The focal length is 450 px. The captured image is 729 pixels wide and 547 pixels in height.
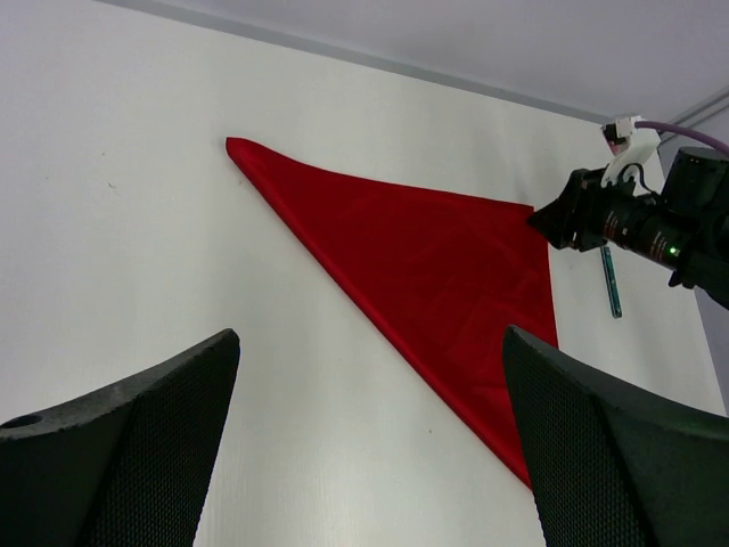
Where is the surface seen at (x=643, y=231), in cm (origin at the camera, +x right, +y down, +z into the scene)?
(28.9, -4.7, 47.0)

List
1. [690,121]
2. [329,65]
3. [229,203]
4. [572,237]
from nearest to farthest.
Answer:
[229,203] < [572,237] < [329,65] < [690,121]

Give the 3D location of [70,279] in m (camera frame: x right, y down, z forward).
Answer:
(-0.284, 0.004, 0.418)

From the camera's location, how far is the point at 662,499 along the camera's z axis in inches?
2.59

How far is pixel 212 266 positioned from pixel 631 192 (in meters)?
0.487

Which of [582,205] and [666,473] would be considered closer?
[666,473]

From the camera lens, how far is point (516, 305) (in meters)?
0.616

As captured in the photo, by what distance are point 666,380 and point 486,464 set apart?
1.220 feet

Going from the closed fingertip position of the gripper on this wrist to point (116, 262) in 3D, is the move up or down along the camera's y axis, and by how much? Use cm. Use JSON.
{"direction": "up", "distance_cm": 3.2}

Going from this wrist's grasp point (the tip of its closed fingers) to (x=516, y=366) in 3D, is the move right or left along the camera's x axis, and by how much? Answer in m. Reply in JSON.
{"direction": "right", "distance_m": 0.045}

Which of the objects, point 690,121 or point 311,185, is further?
point 690,121

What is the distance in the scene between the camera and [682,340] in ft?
2.426

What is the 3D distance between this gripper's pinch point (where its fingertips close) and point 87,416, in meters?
0.087

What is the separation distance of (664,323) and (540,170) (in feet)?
1.075

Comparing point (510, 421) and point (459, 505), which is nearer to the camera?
point (459, 505)

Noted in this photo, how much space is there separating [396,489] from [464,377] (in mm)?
153

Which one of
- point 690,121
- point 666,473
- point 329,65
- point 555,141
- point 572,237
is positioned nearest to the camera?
point 666,473

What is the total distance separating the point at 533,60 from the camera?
0.685 metres

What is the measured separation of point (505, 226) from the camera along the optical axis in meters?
0.647

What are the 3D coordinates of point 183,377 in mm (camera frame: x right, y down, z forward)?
(-44, 24, 105)

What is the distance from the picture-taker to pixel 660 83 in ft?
2.495

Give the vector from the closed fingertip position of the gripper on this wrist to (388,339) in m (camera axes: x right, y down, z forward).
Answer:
(0.023, 0.055, 0.378)

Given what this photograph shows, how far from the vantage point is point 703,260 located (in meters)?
0.413

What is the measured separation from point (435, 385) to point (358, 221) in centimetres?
21.9

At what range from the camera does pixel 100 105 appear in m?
0.472

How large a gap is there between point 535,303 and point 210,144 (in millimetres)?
474

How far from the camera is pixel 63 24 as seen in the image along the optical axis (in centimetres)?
48.1
